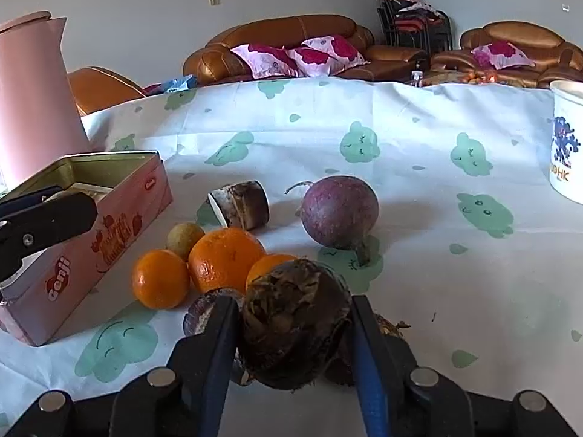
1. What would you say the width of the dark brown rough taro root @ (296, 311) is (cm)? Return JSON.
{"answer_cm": 3.0}
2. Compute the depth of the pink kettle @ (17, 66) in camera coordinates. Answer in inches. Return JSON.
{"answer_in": 13.2}
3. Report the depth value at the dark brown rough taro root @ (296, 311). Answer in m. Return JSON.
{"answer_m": 0.101}
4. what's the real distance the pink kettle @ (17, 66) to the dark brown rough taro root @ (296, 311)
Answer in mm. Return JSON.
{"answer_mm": 453}
